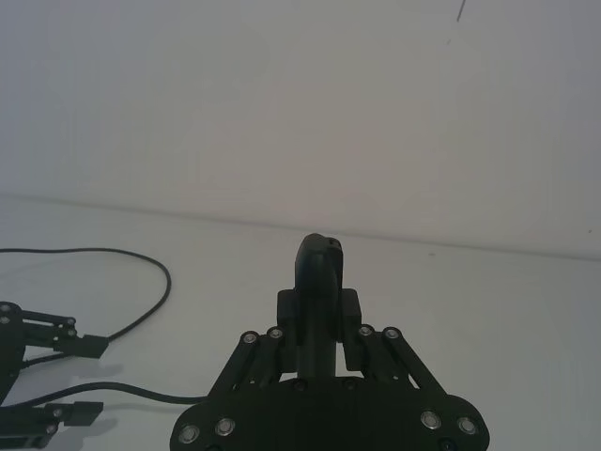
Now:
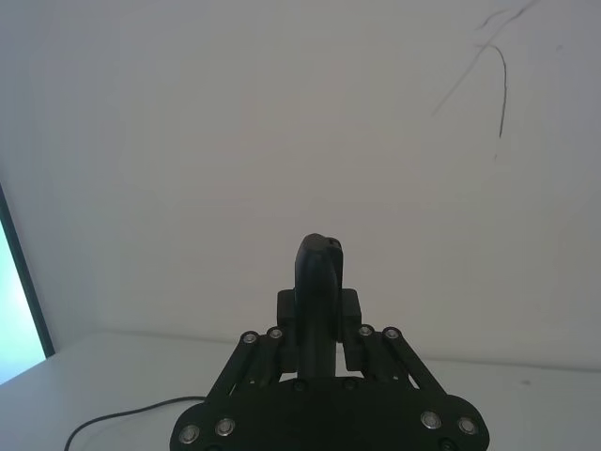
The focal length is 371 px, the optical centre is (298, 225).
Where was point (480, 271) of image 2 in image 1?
[415, 157]
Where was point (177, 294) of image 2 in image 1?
[101, 148]
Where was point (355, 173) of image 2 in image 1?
[318, 35]
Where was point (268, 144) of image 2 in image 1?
out of view
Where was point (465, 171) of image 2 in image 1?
[424, 53]
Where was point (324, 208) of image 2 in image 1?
[279, 69]
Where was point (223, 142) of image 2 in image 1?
out of view
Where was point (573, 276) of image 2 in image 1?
[489, 171]
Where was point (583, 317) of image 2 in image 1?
[487, 208]
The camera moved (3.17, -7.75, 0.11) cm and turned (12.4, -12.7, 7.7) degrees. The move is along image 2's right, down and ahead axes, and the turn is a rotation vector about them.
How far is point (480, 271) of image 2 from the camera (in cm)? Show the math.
Same point in image 1: (415, 157)
Lens distortion: small
Corrected for the turn = (415, 157) rotated by (-12.4, 12.7, -7.7) degrees = (504, 213)
Shift in y = 213 − 271 = -58 px
Pixels from centre = 213 − 225 = -12 px
Depth = (focal length × move down − pixels from centre × move ahead) / shift = (371 × (-7.75) − (-12) × 0.11) / (-58) = (-2875.25 − (-1.32)) / (-58) = -2873.93 / (-58) = 49.6 cm
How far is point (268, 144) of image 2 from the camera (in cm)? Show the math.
Same point in image 1: out of view, so can't triangulate
Depth ≈ 53.0 cm
